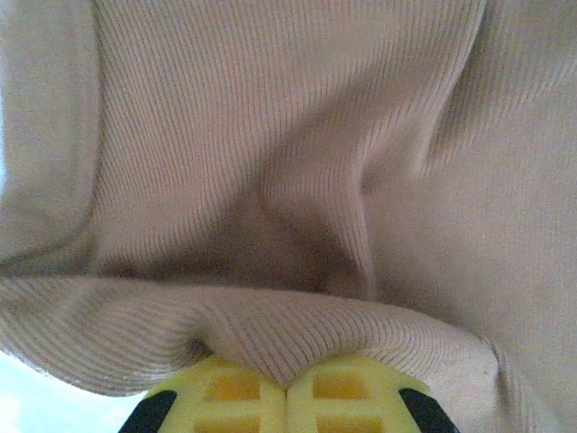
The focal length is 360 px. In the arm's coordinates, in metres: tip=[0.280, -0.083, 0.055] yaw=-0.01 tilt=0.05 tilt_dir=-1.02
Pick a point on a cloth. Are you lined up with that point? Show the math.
Cloth: pixel (373, 151)
Spot straight below the gripper: (283, 287)
Offset right in the picture ≈ 0.026 m
Offset up in the picture ≈ 0.044 m
Picture right, in the arm's axes = (cos(yaw), sin(yaw)) = (cos(-0.01), sin(-0.01)) = (1.000, -0.010)
Picture up, in the arm's axes = (-sin(yaw), cos(yaw)) = (0.010, 1.000)
Move = offset right × picture right + offset up × picture up = 0.026 × (1.000, -0.010) + 0.044 × (0.010, 1.000) = (0.026, 0.044) m
Target = tip + move = (0.280, -0.083) + (0.026, 0.044) = (0.306, -0.039) m
Length of the move = √(0.026² + 0.044²) = 0.051 m
Lined up (within 0.02 m)? 0.051 ≥ 0.02, so no
